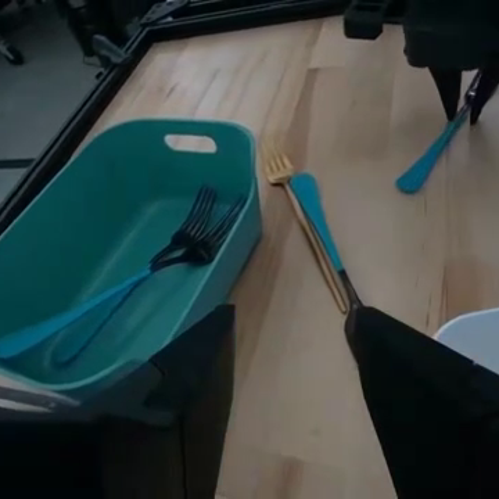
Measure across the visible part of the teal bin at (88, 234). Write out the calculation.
Actual span ≈ 22.2 cm
Edge pixels: (10, 376), (244, 128)
Span in the image = √((244 − 10)² + (376 − 128)²) = 341 px
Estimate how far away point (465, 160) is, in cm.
34.5
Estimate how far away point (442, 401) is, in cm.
6.7
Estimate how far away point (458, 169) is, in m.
0.341
